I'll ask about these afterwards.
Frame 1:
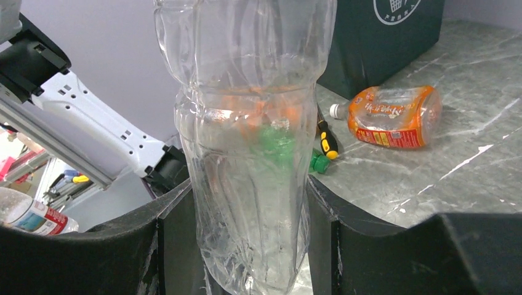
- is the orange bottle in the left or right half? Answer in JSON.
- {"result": "right"}
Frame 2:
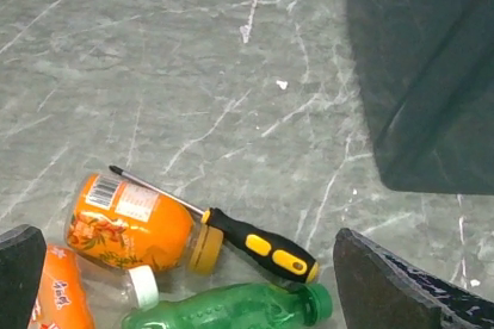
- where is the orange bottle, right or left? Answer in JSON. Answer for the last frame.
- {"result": "left"}
